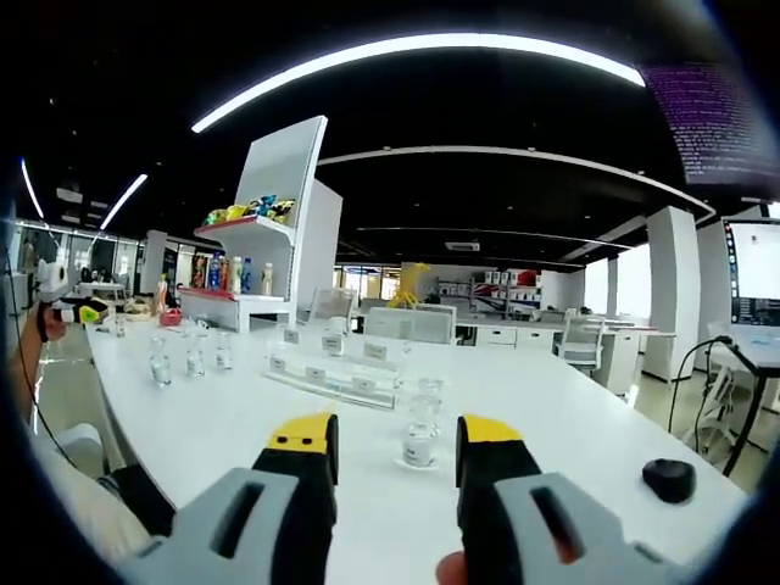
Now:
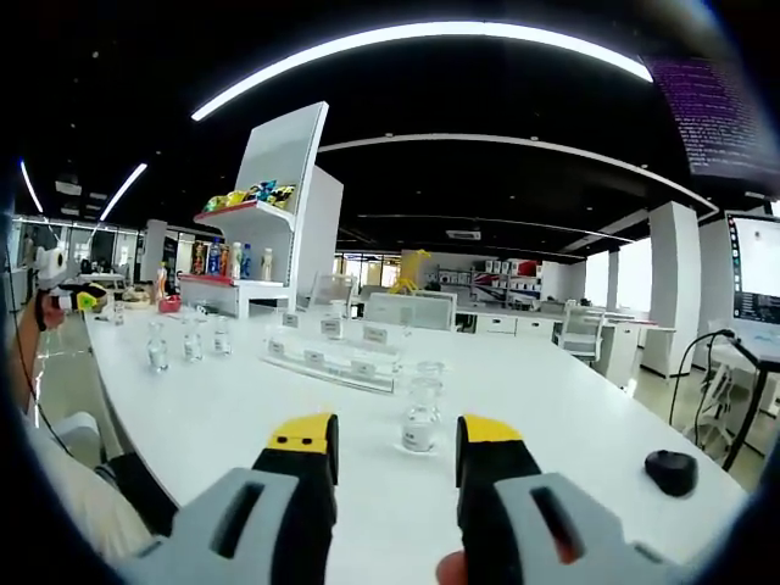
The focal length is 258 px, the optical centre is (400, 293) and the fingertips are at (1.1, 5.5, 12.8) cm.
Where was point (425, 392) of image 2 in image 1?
[425, 410]
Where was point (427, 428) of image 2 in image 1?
[427, 444]
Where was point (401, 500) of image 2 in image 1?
[403, 512]
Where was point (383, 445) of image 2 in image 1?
[384, 460]
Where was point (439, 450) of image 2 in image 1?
[439, 464]
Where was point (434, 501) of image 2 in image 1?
[435, 513]
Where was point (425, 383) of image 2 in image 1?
[426, 400]
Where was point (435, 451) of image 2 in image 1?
[436, 466]
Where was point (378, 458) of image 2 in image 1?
[380, 473]
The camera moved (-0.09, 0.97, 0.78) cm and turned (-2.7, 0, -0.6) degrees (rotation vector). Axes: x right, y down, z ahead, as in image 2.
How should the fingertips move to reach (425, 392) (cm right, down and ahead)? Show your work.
Match in image 1: (425, 410)
Lens distortion: small
With the camera's turn undone = (425, 410) rotated by (2.7, 0, 0.6) degrees = (423, 396)
Disparity in y = 396 − 392 = 4 px, too small to triangulate
Estimated depth ≈ 28.4 cm
Right of the camera ≈ 2.9 cm
Down from the camera ≈ 11.5 cm
From the fingertips = (right, down, depth) − fingertips = (2.9, 11.5, 28.4) − (1.1, 5.5, 12.8) = (1.8, 6.0, 15.6) cm
Between the fingers? no
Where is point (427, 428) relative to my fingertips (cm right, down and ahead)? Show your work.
Match in image 1: (427, 444)
Lens distortion: too large to triangulate
Estimated depth ≈ 27.2 cm
Right of the camera ≈ 3.1 cm
Down from the camera ≈ 15.8 cm
From the fingertips = (right, down, depth) − fingertips = (3.1, 15.8, 27.2) − (1.1, 5.5, 12.8) = (2.0, 10.3, 14.4) cm
Between the fingers? no
